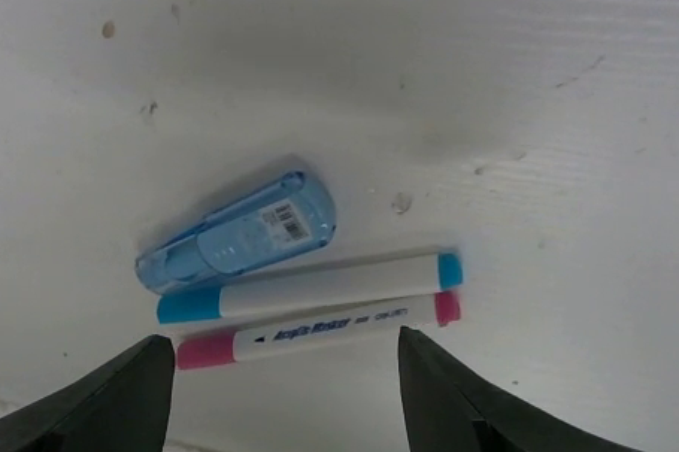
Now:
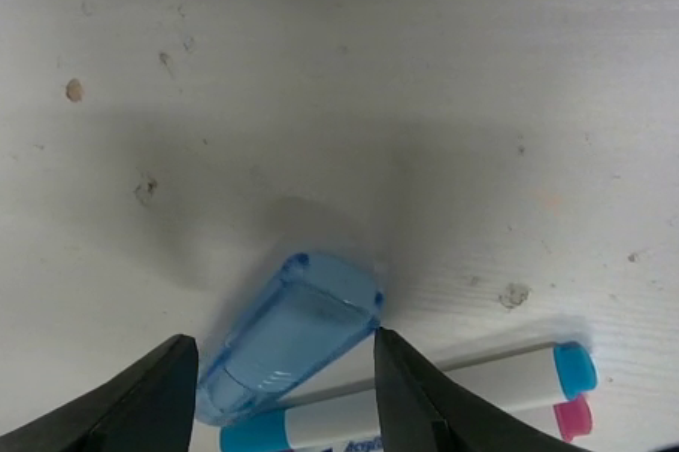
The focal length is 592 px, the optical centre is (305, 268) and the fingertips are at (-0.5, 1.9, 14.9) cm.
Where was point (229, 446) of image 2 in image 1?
[165, 313]
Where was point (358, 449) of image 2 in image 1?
[285, 336]
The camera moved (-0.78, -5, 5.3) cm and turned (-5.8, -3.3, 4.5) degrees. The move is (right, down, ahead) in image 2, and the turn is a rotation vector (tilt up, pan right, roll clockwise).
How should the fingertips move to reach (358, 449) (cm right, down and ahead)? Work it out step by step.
Match in image 1: (285, 336)
Lens distortion: small
Without the rotation = (285, 336) rotated by (5.8, 3.3, -4.5) degrees = (322, 276)
Parallax in y = 276 - 449 = -173 px
Pixels from centre = 276 - 268 = 8 px
Depth = (focal length * move down - pixels from centre * move ahead) / parallax = (592 * (-5) - 8 * 5.3) / (-173) = (-2960 - 42.4) / (-173) = -3002.4 / (-173) = 17.4 cm
Right of the camera = (x - centre x) * depth / focal length = (358 - 305) * 17.4 / 592 = 1.6 cm
Down from the camera = (y - centre y) * depth / focal length = (449 - 268) * 17.4 / 592 = 5.3 cm
Offset = (right, down, depth) - fingertips = (1.6, 5.3, 17.4) - (-0.5, 1.9, 14.9) = (2.1, 3.4, 2.5) cm
Between the fingers? no
